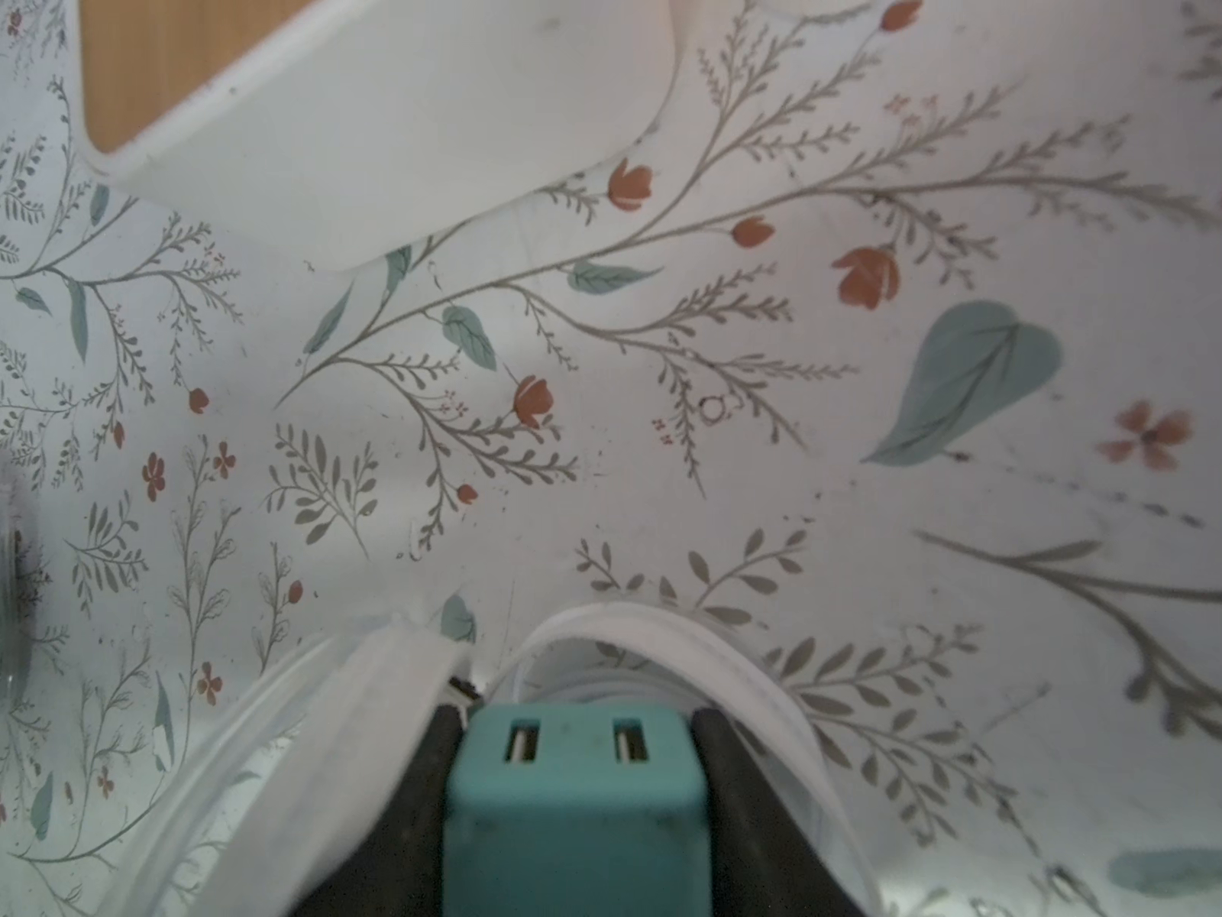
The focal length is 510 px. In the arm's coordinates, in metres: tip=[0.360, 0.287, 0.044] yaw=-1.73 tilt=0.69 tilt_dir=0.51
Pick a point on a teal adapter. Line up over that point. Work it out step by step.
Teal adapter: at (577, 832)
Going straight down, the gripper lands at: (580, 742)
Offset right in the picture: about 0.011 m
Offset up in the picture: about 0.000 m
Picture right, in the arm's axes = (cos(yaw), sin(yaw)) = (cos(-1.73), sin(-1.73)) = (-0.159, -0.987)
Picture up, in the arm's axes = (-sin(yaw), cos(yaw)) = (0.987, -0.159)
Move = offset right * picture right + offset up * picture up = 0.011 * (-0.159, -0.987) + 0.000 * (0.987, -0.159) = (-0.002, -0.011) m
Target = tip + move = (0.360, 0.287) + (-0.002, -0.011) = (0.358, 0.276) m
Length of the move = sqrt((-0.002)^2 + (-0.011)^2) = 0.011 m
Lined up already (within 0.02 m)? 0.011 < 0.02, so yes
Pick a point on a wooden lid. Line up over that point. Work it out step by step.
Wooden lid: at (153, 46)
Going straight down, the gripper lands at: (580, 742)
Offset right in the picture: about -0.078 m
Offset up in the picture: about 0.125 m
Picture right, in the arm's axes = (cos(yaw), sin(yaw)) = (cos(-1.73), sin(-1.73)) = (-0.159, -0.987)
Picture up, in the arm's axes = (-sin(yaw), cos(yaw)) = (0.987, -0.159)
Move = offset right * picture right + offset up * picture up = -0.078 * (-0.159, -0.987) + 0.125 * (0.987, -0.159) = (0.136, 0.057) m
Target = tip + move = (0.360, 0.287) + (0.136, 0.057) = (0.496, 0.344) m
Length of the move = sqrt(0.136^2 + 0.057^2) = 0.147 m
Lined up already (within 0.02 m)? 0.147 >= 0.02, so no
